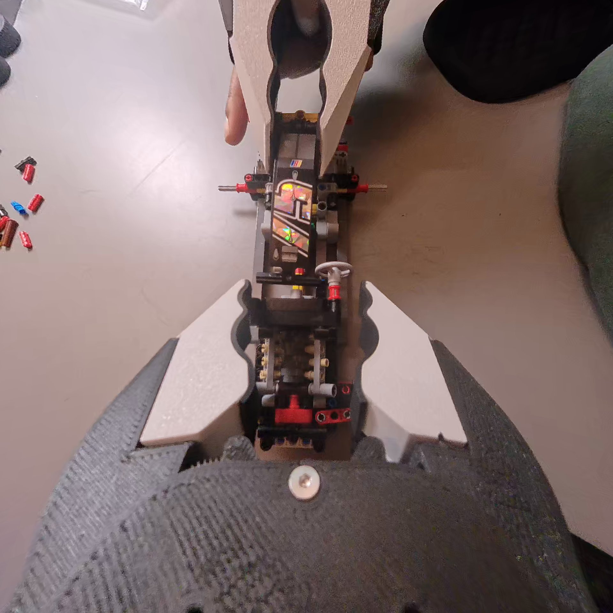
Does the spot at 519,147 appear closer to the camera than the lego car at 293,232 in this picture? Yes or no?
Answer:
no
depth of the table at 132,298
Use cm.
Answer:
20.6 cm
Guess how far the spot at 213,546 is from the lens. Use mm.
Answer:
42 mm
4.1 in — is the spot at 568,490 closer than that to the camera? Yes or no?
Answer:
no
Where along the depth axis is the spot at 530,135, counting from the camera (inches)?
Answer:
9.1 in
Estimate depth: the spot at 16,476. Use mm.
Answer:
178 mm
